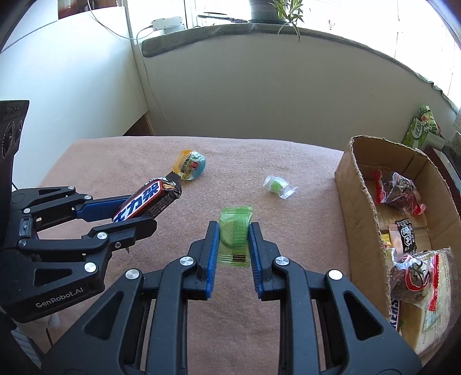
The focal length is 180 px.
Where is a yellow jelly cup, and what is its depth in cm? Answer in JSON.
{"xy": [192, 165], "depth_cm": 21.0}
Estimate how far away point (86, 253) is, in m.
0.070
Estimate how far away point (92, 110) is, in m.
0.407
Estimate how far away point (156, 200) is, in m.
0.126
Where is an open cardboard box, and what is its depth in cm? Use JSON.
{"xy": [357, 208], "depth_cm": 12.3}
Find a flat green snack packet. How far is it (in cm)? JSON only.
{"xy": [235, 234], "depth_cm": 11.7}
